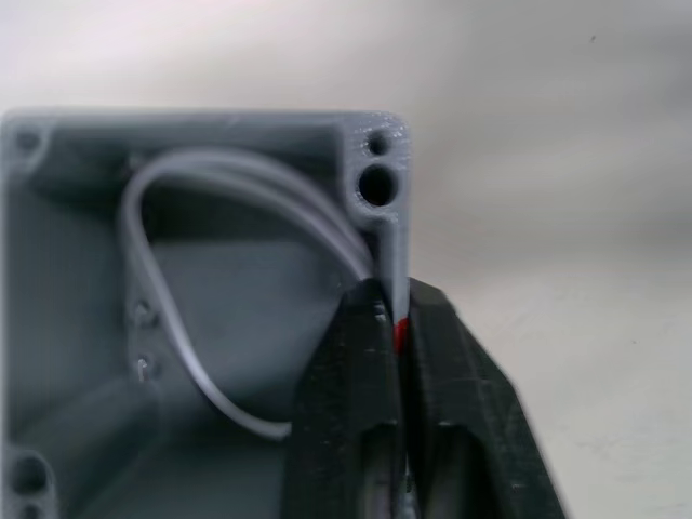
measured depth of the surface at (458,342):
6.8 centimetres
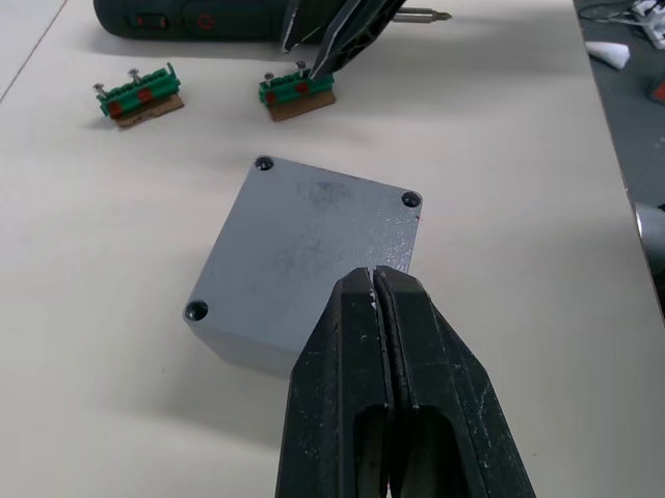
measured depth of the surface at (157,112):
25.2 centimetres
